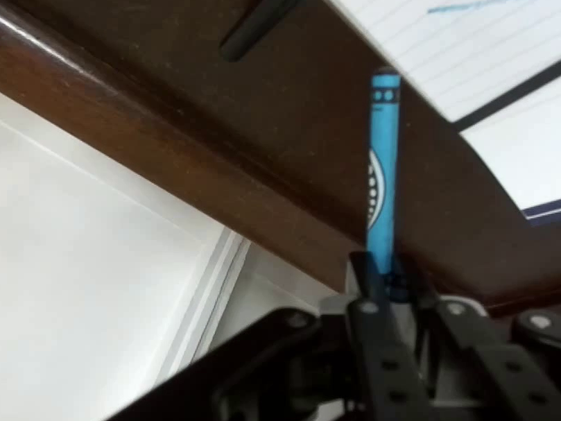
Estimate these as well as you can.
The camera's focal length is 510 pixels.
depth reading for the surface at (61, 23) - 0.248 metres
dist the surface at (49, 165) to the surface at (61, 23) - 1.211 metres
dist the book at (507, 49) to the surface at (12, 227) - 1.316 metres
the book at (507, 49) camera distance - 0.161 metres
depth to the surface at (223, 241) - 1.409 metres
